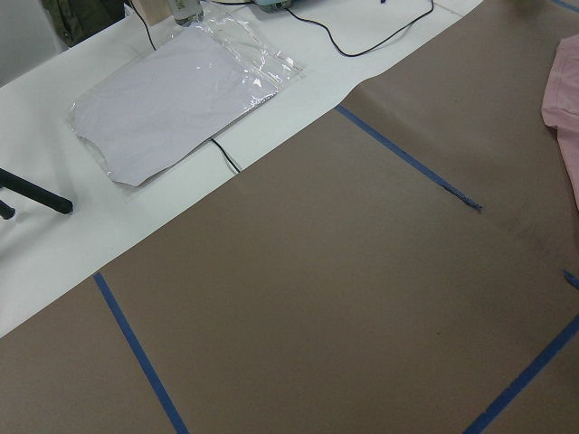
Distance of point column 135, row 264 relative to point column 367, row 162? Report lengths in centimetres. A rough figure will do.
33 cm
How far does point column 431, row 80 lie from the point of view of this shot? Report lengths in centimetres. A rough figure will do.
62 cm
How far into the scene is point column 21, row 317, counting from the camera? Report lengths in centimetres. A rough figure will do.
63 cm
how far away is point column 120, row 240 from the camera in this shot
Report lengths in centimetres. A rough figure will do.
68 cm
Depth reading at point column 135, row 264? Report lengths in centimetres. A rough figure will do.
53 cm
